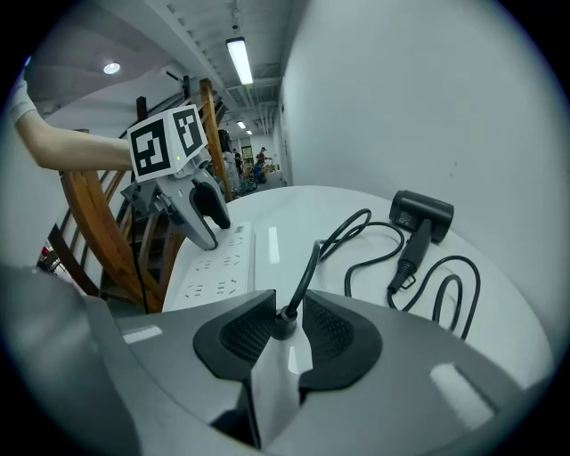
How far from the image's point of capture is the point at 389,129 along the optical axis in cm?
30.9

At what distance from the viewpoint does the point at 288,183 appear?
11.377ft

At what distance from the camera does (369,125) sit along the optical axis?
1.280 ft

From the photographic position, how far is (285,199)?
1.432 ft

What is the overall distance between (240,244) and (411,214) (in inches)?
11.95

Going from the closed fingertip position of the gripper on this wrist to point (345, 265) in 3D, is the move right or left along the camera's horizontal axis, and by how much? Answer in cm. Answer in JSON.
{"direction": "right", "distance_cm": 8.9}

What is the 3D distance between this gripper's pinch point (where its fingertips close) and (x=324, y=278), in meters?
0.083

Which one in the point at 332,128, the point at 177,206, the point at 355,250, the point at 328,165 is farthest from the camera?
the point at 328,165

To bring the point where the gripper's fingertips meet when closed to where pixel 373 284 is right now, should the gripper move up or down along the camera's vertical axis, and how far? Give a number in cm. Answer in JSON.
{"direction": "down", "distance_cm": 2.1}

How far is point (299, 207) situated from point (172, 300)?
1.081 ft

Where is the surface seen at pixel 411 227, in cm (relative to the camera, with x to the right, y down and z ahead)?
(23.3, 0.6, 19.5)

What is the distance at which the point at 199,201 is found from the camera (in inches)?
8.49

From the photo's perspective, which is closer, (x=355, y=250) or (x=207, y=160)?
(x=207, y=160)

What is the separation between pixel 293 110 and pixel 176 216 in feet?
6.674

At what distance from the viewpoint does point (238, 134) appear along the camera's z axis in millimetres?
3968

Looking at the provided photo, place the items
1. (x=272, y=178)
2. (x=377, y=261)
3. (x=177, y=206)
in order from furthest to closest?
(x=272, y=178), (x=377, y=261), (x=177, y=206)

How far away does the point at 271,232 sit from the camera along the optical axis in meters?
0.270

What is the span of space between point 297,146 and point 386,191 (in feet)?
5.272

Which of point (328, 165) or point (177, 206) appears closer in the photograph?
point (177, 206)

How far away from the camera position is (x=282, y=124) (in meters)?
2.610

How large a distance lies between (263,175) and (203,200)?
15.597ft

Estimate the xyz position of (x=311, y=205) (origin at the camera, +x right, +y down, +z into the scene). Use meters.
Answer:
(0.069, -0.054, 0.365)

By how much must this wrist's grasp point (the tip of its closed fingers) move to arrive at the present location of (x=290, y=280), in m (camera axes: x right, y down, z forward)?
(0.013, 0.019, 0.060)

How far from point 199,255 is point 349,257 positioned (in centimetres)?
23.3

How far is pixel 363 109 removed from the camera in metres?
0.386

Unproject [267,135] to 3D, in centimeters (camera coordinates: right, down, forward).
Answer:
(-66.7, -314.6, 422.3)

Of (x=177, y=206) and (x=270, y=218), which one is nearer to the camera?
(x=177, y=206)
